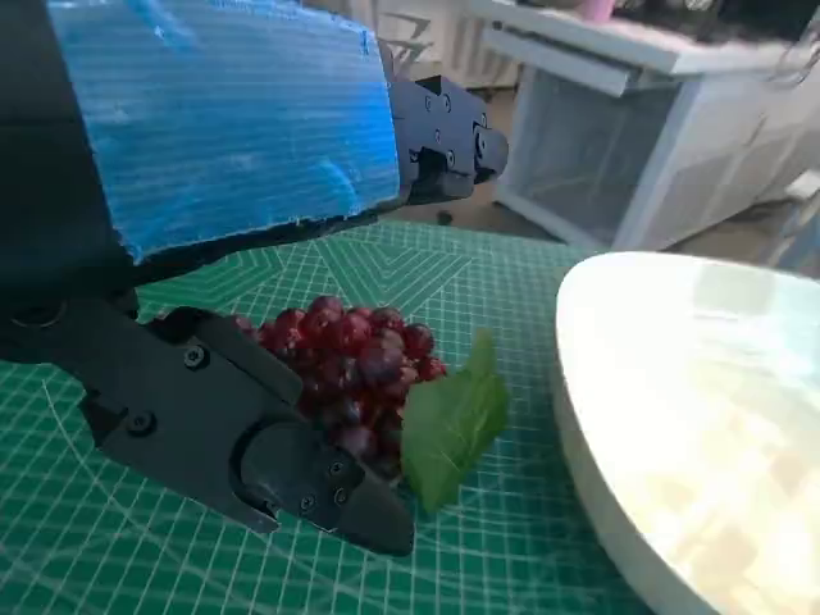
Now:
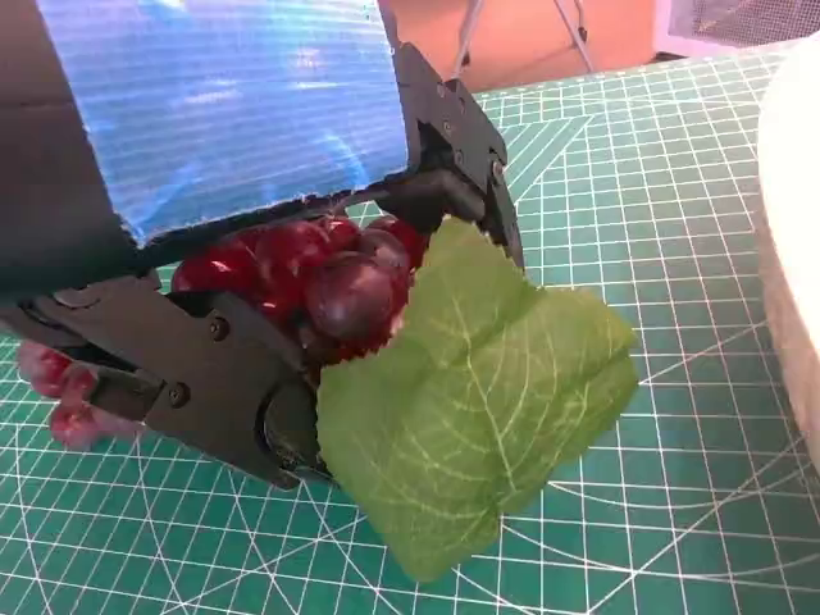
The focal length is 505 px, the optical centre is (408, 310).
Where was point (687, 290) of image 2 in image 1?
[514, 369]
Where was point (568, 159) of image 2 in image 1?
[456, 281]
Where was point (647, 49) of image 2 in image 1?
[491, 195]
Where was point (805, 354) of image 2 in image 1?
[561, 389]
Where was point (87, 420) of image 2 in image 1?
hidden
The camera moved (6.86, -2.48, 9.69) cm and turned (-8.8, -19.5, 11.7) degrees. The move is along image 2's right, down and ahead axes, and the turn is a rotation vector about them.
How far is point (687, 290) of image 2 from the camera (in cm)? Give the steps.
Same point in image 1: (514, 369)
Lens distortion: small
Without the rotation = (514, 369) rotated by (8.8, 19.5, -11.7) degrees = (717, 248)
Parallax in y = 248 - 290 = -42 px
Pixels from centre = 248 - 310 = -62 px
Depth = (focal length × move down - pixels from centre × move ahead) / parallax = (505 × (-2.48) - (-62) × 9.69) / (-42) = (-1252.4 - (-600.78)) / (-42) = -651.62 / (-42) = 15.5 cm
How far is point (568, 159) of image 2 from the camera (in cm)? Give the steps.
Same point in image 1: (456, 281)
Lens distortion: small
Without the rotation = (456, 281) rotated by (8.8, 19.5, -11.7) degrees = (629, 166)
Parallax in x = 629 - 568 = 61 px
Pixels from centre = 629 - 408 = 221 px
Depth = (focal length × move right - pixels from centre × move ahead) / parallax = (505 × 6.86 - 221 × 9.69) / 61 = (3464.3 - 2141.49) / 61 = 1322.81 / 61 = 21.7 cm
